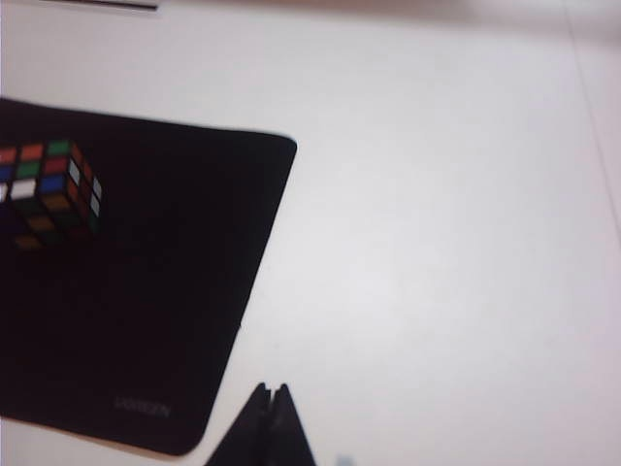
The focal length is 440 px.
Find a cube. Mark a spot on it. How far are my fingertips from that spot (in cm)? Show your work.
Where the fingertips would meet: pixel (274, 403), depth ≈ 9.6 cm
Cube: pixel (50, 188), depth ≈ 30.8 cm
Ahead = object depth − fingertip depth = 30.8 − 9.6 = 21.2 cm
Right of the fingertips ≈ -17.5 cm
Down from the fingertips ≈ -6.7 cm
Distance = √(ahead² + right² + down²) = √(21.2² + (-17.5)² + (-6.7)²) = 28.3 cm
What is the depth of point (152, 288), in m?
0.327
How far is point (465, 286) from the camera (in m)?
0.332
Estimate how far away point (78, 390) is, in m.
0.282
